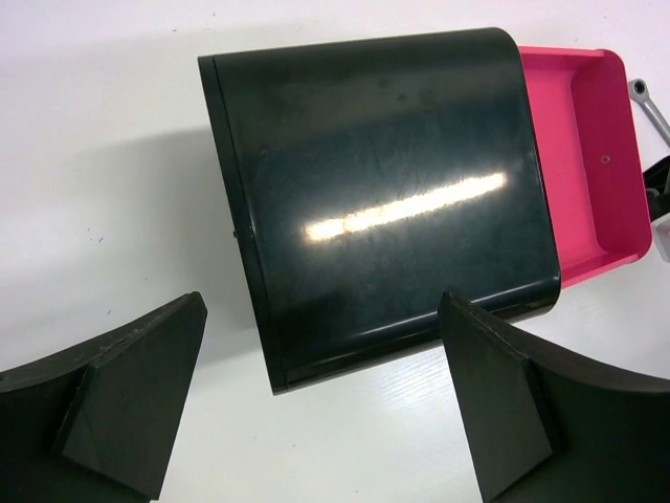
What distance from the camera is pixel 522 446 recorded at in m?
0.086

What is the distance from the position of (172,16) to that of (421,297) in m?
0.339

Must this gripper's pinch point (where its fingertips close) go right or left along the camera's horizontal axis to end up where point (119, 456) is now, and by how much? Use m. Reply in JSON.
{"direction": "left", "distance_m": 0.043}

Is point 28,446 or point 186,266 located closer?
point 28,446

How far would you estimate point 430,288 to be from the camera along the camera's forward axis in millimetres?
234

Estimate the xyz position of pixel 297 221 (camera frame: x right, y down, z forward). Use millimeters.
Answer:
(-21, -16, 214)

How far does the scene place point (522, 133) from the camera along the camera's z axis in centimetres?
24.7

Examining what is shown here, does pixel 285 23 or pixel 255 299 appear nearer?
pixel 255 299

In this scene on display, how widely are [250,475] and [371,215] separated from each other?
30.0 centimetres

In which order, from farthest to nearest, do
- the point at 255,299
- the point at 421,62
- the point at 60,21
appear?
1. the point at 60,21
2. the point at 421,62
3. the point at 255,299

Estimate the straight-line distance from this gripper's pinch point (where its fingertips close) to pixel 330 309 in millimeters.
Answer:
71

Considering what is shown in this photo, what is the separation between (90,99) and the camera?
0.352 m

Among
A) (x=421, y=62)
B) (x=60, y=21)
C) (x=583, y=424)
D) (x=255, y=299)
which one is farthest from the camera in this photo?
(x=60, y=21)

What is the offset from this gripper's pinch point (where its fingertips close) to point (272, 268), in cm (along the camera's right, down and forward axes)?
(-2.7, -1.0, 6.2)

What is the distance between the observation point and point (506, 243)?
24.5 cm

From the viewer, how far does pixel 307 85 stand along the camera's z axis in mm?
215

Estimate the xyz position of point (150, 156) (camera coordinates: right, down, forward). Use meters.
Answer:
(-0.168, -0.085, 0.364)

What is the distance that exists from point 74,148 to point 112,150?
1.16 inches

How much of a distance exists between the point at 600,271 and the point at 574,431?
11.51 inches

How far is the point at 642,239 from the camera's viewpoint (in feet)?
1.048

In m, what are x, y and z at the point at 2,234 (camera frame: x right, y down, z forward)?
(-0.279, -0.015, 0.337)

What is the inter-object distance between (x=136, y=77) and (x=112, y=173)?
89mm

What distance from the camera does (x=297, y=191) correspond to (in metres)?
0.214

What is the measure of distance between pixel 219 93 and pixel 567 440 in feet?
0.662

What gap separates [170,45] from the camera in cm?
36.8

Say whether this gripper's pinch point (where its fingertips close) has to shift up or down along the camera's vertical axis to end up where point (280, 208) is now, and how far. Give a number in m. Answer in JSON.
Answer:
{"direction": "up", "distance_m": 0.041}

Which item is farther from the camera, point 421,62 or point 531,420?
point 421,62
